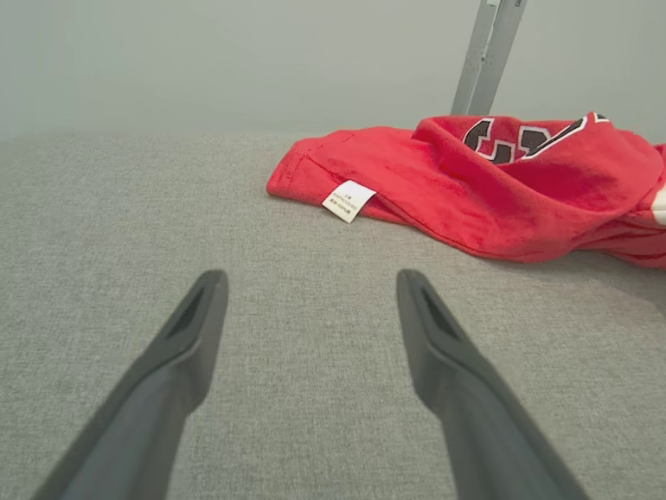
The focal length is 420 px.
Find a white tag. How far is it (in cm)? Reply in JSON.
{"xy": [351, 194], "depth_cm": 30.7}
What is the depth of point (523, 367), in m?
0.219
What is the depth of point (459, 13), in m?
0.673
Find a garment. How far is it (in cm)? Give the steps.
Location: (524, 192)
Edge pixels: (556, 257), (567, 122)
Apparent span = √((567 - 556)² + (257 - 122)²) = 135 px
Physical span ≈ 8.5 cm
Depth = focal length · physical span / apparent span = 420 · 8.5 / 135 = 26.4 cm
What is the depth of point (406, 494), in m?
0.175
